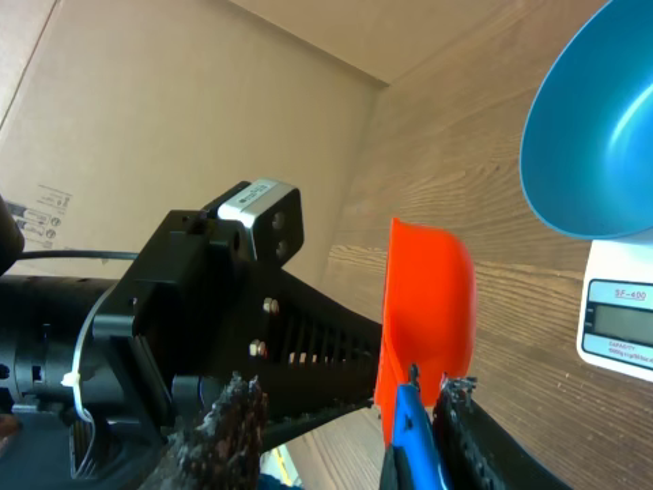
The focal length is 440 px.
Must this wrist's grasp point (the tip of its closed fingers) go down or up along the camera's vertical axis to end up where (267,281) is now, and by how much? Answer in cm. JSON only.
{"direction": "up", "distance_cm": 2.0}

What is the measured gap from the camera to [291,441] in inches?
33.79

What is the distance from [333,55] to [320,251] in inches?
16.48

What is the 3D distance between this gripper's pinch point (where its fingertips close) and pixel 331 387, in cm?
6.3

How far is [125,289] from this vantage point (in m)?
0.140

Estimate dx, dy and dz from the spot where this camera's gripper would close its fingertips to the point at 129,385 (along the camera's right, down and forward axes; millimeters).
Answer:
(-68, 10, 48)

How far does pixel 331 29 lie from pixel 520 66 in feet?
1.365

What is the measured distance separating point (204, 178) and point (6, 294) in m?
0.742

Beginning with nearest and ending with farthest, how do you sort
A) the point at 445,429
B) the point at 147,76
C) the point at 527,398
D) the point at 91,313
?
1. the point at 445,429
2. the point at 91,313
3. the point at 527,398
4. the point at 147,76

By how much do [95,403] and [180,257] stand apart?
0.061m

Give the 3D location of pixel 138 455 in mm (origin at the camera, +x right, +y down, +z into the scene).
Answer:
(-73, 82, 175)

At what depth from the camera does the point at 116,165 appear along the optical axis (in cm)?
83.3

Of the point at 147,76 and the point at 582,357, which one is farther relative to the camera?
the point at 147,76

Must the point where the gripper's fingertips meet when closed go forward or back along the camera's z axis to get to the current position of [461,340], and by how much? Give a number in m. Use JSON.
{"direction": "forward", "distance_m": 0.025}

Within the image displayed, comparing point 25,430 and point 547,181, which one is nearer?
point 25,430

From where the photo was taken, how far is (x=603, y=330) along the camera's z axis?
305 mm

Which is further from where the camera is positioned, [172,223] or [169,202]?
[169,202]

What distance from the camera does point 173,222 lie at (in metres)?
0.169

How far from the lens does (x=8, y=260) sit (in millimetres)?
167

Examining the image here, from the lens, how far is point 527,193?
29.5 cm

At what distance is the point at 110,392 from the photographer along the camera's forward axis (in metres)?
0.157

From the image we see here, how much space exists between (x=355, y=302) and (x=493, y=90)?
1.344 feet

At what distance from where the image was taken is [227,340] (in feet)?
0.513

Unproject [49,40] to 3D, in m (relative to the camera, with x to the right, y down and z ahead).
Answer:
(-0.469, -0.348, 0.771)

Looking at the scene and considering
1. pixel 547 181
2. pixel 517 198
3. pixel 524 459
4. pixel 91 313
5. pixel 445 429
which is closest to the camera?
pixel 524 459

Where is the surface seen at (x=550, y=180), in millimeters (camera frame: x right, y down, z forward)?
(162, -47, 309)

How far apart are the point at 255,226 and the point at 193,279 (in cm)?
4.9
